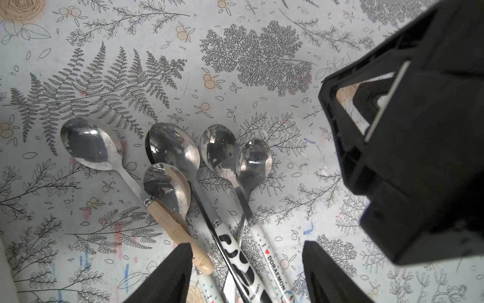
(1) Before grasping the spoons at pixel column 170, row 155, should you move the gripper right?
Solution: no
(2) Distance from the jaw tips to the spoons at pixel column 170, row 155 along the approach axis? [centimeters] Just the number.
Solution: 7.2
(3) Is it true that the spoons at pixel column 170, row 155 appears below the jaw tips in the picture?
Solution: no
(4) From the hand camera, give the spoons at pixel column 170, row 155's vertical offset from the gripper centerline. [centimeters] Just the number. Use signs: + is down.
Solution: -1.8
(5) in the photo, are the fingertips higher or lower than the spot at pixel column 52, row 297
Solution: higher
